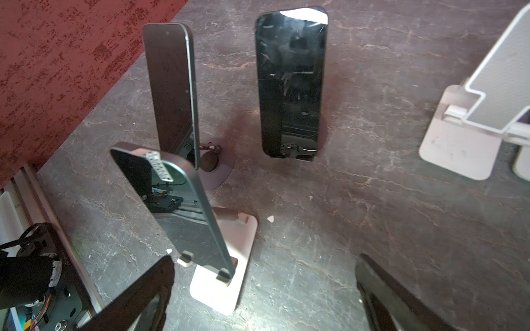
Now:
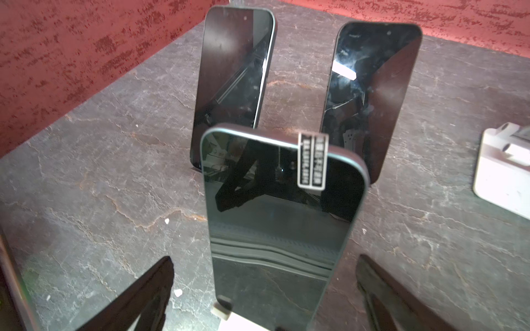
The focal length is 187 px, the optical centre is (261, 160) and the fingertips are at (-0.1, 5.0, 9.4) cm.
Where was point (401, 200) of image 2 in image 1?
[347, 168]
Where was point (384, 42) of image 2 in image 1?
[294, 29]
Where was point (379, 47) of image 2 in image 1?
[291, 33]
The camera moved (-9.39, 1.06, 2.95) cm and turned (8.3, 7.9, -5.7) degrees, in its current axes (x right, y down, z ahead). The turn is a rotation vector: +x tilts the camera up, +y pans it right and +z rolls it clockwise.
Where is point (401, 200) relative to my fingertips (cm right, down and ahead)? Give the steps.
Same point in image 1: (347, 168)
Lens distortion: small
Without the rotation = (347, 168) rotated by (-8.3, -7.9, 5.7) degrees = (316, 201)
Disparity in x = 316 − 401 = -85 px
Pixels from centre = 316 − 261 = 55 px
Depth = (focal length × move right − pixels from centre × move ahead) ÷ disparity = (187 × (-9.39) − 55 × 2.95) ÷ (-85) = (-1755.93 − 162.25) ÷ (-85) = -1918.18 ÷ (-85) = 22.6 cm
Right of the camera ≈ 16.9 cm
Down from the camera ≈ 4.5 cm
From the fingertips = (right, down, depth) − fingertips = (16.9, 4.5, 22.6) − (-0.1, 5.0, 9.4) = (17.0, -0.5, 13.2) cm
Is that point where the fingertips would close? no
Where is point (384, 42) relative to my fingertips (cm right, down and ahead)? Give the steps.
Same point in image 1: (294, 29)
Lens distortion: small
Without the rotation = (294, 29) rotated by (-8.3, -7.9, 5.7) degrees = (277, 70)
Disparity in x = 277 − 384 = -107 px
Pixels from centre = 277 − 261 = 16 px
Depth = (focal length × move right − pixels from centre × move ahead) ÷ disparity = (187 × (-9.39) − 16 × 2.95) ÷ (-107) = (-1755.93 − 47.2) ÷ (-107) = -1803.13 ÷ (-107) = 16.9 cm
Right of the camera ≈ 11.1 cm
Down from the camera ≈ -10.0 cm
From the fingertips = (right, down, depth) − fingertips = (11.1, -10.0, 16.9) − (-0.1, 5.0, 9.4) = (11.2, -15.0, 7.5) cm
Is that point where the fingertips would close? no
